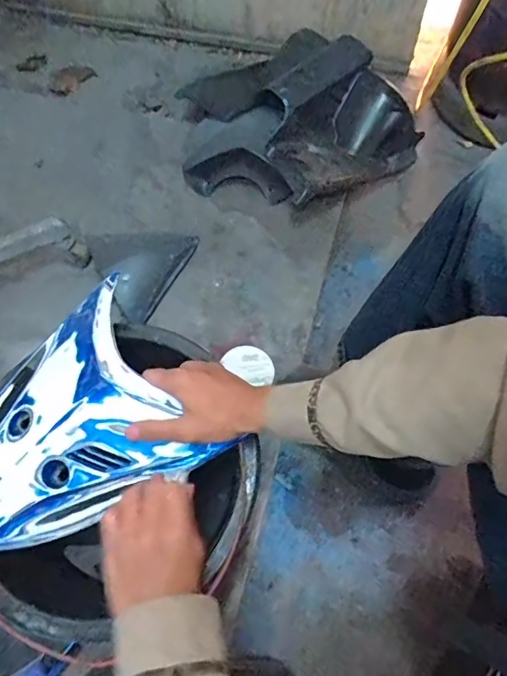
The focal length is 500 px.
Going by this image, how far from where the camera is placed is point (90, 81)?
1.159 m

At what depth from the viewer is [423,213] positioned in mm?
1002

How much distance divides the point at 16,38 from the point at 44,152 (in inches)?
14.71

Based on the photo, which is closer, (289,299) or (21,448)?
(21,448)

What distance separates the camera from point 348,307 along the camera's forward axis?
0.904 m

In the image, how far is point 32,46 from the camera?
3.910 ft

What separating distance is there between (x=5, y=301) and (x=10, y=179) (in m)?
0.296

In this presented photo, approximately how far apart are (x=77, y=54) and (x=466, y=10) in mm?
862

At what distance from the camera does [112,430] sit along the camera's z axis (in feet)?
1.690

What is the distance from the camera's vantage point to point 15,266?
0.937 m

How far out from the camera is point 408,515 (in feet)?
2.496

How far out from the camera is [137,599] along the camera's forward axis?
406mm

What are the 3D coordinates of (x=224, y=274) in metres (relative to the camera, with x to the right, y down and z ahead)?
(-0.053, -0.117, 0.908)

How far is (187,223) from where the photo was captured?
0.965 m

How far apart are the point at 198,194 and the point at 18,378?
0.546 m

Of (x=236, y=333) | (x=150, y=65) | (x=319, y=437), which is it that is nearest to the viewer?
(x=319, y=437)

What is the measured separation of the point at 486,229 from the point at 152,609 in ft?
1.324

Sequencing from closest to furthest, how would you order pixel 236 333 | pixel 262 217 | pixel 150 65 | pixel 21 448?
pixel 21 448
pixel 236 333
pixel 262 217
pixel 150 65

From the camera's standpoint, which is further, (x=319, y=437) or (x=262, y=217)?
(x=262, y=217)

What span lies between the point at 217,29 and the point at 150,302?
71.3cm

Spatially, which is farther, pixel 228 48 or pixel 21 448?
pixel 228 48

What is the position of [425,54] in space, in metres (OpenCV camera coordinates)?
(0.400, -0.659, 1.155)

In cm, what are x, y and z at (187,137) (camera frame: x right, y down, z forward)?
(-13.5, -40.7, 100.6)
